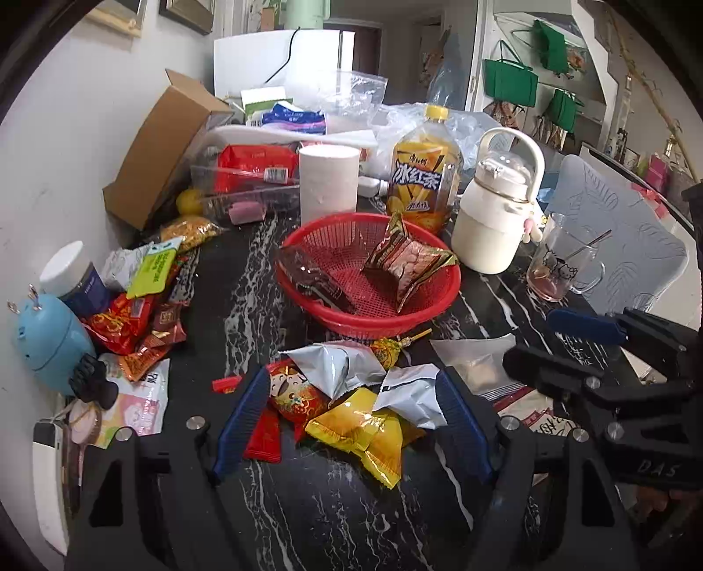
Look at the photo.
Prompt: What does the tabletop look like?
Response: Black with white marble-like veins

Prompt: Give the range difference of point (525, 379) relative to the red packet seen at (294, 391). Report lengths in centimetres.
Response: about -7.8 centimetres

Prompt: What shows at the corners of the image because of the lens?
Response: Dark, curved edges

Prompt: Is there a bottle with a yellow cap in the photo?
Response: Yes, a bottle with a yellow cap stands on the table.

